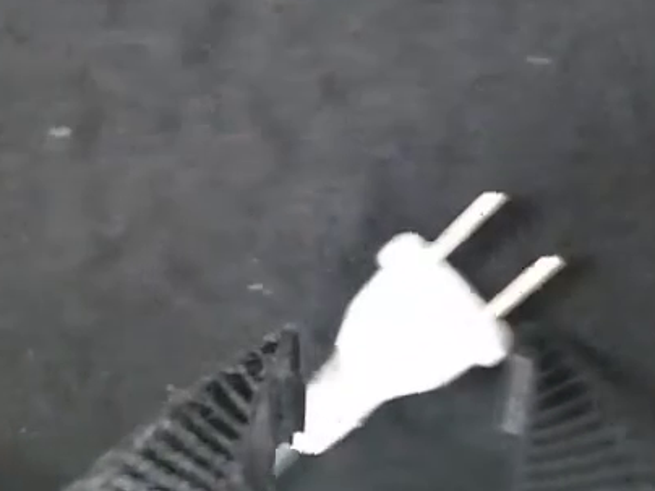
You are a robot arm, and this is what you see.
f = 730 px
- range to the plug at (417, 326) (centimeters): 11.7
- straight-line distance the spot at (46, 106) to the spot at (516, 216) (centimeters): 8.4
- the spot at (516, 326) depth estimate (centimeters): 11.5
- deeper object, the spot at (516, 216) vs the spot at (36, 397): spot at (36, 397)
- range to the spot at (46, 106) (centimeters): 13.3
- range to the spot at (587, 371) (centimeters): 10.6
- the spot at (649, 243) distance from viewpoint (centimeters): 10.7
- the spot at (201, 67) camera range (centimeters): 12.3
